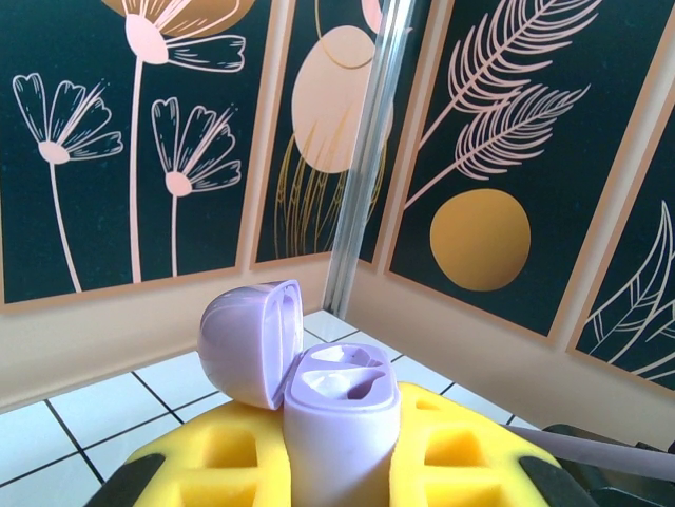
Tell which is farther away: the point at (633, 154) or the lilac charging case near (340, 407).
The point at (633, 154).
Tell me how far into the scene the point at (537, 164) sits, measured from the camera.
About 65.0cm.
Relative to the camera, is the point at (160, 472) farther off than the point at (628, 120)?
No.
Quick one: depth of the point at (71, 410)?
About 46.9cm.
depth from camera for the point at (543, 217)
About 65.4cm.
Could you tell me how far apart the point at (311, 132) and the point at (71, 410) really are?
About 52.7cm.
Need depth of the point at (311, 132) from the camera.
About 71.6cm.
